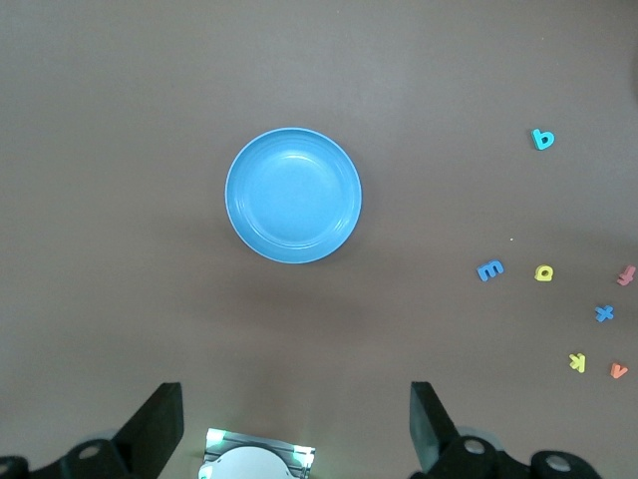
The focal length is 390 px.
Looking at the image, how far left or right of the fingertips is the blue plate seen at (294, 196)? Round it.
Just about 3 cm left.
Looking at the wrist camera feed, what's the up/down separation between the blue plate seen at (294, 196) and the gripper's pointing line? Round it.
Should be 10 cm up.
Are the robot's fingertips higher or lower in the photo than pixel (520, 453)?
The robot's fingertips are higher in the photo.
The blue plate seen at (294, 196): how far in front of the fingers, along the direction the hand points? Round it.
42 cm in the pointing direction.
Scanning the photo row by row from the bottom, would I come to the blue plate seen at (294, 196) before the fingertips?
No.
